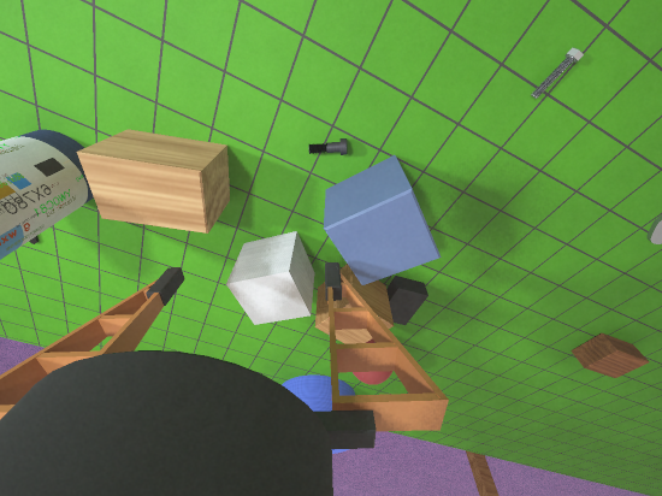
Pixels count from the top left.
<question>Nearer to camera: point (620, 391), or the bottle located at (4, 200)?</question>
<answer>The bottle located at (4, 200).</answer>
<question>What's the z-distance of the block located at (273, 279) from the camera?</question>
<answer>The block located at (273, 279) sits about 17.3 centimetres away.</answer>
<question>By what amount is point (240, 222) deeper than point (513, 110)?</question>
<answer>It's 4.7 centimetres deeper.</answer>
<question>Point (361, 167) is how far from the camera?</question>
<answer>Approximately 17.2 centimetres.</answer>
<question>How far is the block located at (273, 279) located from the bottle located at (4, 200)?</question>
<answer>~13.4 centimetres</answer>
